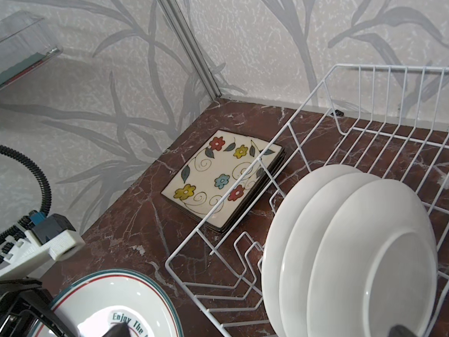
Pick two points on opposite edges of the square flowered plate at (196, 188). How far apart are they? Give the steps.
Actual span: about 20.7 cm
Opposite edges: (191, 213), (254, 137)
Span in the image = sqrt((254 - 191)^2 + (213 - 137)^2) = 99 px
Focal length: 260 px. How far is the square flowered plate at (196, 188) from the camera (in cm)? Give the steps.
Depth = focal length * actual span / span in the image = 260 * 20.7 / 99 = 54.4 cm
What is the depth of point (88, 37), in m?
0.625
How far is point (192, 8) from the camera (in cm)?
69.7
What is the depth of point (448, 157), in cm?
41.9
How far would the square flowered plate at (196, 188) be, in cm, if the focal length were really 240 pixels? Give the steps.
Depth = focal length * actual span / span in the image = 240 * 20.7 / 99 = 50.2 cm
